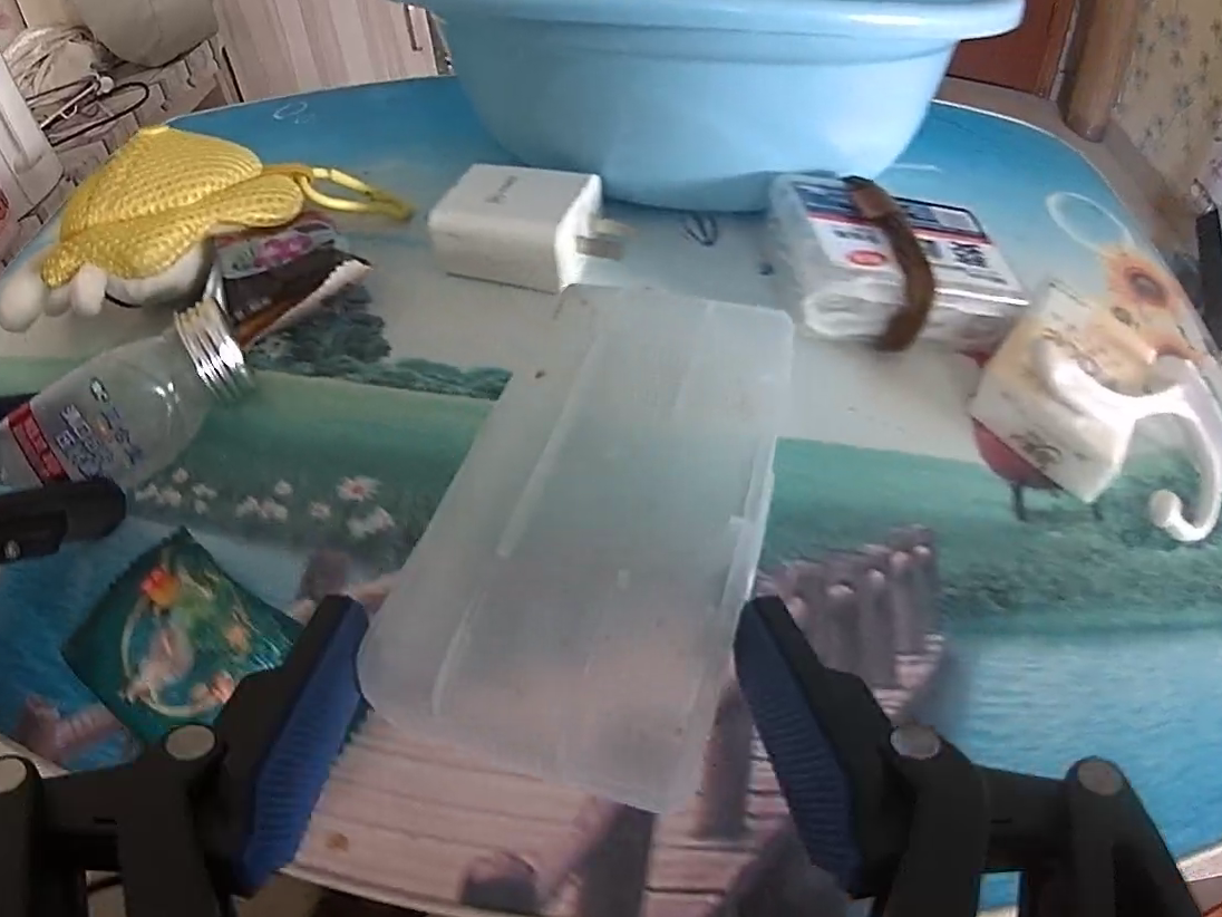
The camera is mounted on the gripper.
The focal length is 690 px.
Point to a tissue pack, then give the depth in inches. (885, 253), 6.7 inches
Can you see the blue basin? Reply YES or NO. YES
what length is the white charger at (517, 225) roughly 2.4 inches
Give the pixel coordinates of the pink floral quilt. no pink floral quilt in this image
